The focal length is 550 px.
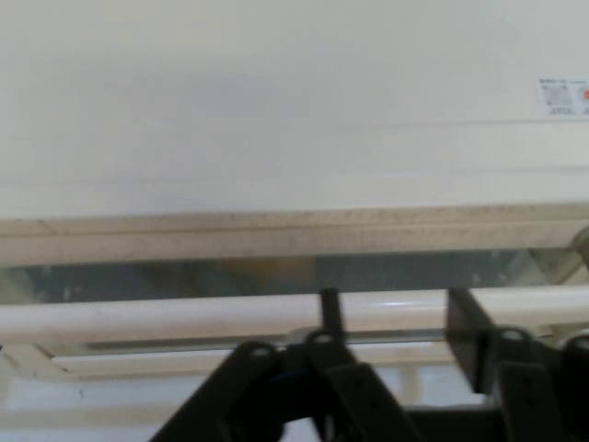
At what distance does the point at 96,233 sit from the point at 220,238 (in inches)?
2.55

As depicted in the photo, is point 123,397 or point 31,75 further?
point 123,397

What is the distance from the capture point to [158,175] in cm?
29.6

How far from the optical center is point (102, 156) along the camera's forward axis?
0.990 feet

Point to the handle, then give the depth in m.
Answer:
(138, 319), 0.274 m

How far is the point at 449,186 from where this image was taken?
0.973 feet

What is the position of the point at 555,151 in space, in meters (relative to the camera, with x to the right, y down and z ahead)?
(0.143, -0.038, 0.308)

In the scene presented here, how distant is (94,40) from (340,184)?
17.9 cm

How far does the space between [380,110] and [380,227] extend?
70 millimetres

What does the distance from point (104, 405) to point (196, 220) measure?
13.54 inches

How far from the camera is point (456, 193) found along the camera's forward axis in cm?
29.5

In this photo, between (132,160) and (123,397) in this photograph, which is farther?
(123,397)

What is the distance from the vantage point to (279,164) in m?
0.30

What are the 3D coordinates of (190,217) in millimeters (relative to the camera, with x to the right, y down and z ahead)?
(-54, -1, 289)

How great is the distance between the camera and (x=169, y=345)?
48.6 cm

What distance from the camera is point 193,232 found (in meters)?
0.30

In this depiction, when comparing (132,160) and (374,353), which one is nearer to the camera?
(132,160)

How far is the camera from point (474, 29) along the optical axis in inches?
13.87
